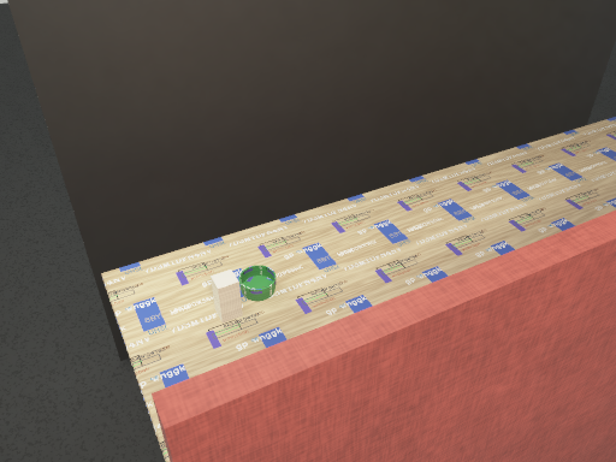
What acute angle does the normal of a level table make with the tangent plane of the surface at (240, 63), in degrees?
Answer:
0
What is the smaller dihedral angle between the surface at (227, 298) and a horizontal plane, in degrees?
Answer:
90
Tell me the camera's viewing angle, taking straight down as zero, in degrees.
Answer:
52
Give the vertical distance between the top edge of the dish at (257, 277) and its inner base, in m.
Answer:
0.02
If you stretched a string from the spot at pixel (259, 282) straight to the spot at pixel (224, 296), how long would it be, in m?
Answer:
0.11
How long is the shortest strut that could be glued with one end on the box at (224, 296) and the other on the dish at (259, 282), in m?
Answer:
0.02
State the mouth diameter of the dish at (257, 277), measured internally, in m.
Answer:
0.06
